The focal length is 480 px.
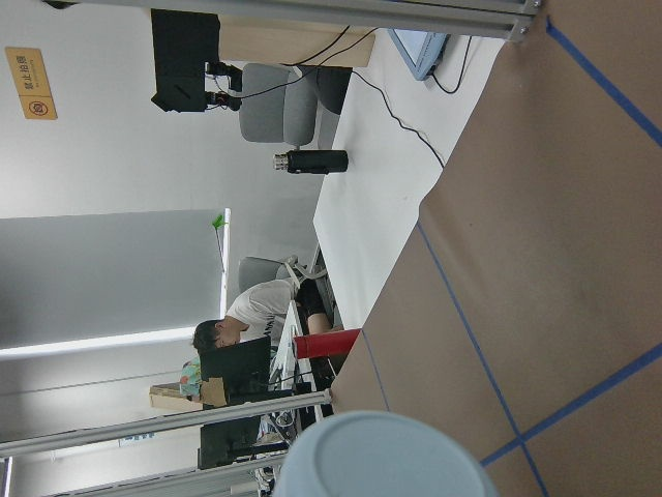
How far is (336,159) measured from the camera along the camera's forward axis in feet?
4.824

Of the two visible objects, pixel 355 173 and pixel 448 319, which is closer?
pixel 448 319

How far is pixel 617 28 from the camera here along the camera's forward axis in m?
0.470

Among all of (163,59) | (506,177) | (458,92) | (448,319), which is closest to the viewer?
(506,177)

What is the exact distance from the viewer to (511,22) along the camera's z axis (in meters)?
0.562

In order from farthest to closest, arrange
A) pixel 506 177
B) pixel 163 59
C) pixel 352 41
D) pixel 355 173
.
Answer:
pixel 355 173, pixel 352 41, pixel 163 59, pixel 506 177

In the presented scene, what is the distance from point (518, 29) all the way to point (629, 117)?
0.183 meters

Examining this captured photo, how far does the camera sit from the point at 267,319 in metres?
2.777

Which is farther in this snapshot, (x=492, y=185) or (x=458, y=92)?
(x=458, y=92)

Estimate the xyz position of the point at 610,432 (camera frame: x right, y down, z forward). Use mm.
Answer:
(298, 198, 510)

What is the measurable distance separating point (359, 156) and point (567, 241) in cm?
90.9

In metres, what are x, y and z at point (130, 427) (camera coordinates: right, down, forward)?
(-0.538, 0.481, 1.277)

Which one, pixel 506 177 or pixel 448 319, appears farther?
pixel 448 319

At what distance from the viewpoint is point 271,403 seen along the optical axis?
1.390m

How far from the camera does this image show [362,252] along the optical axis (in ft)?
4.658

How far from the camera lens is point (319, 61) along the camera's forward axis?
1250 mm

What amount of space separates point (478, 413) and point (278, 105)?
7.243 ft

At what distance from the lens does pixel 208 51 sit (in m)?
1.165

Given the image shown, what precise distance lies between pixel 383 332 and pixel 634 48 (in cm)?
74.5

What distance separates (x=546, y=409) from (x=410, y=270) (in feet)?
1.247

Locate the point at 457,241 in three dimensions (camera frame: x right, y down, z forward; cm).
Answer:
(19.9, -0.8, 76.1)

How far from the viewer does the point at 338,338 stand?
137.3 cm

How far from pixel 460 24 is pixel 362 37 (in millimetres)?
735
